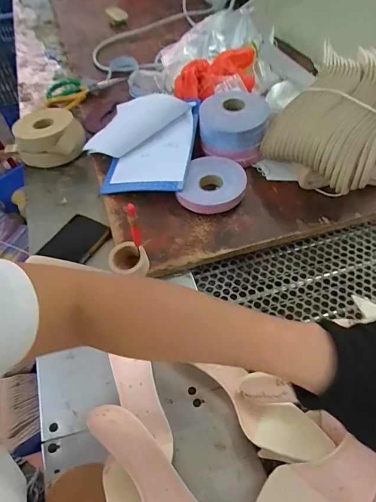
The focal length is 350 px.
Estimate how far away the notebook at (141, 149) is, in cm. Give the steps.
Edge pixels: (85, 144), (193, 144)
Physical size ≈ 19.2 cm
Size in the image = 193 - 85 = 108 px
Depth = focal length · physical size / size in the image = 350 · 19.2 / 108 = 62.2 cm
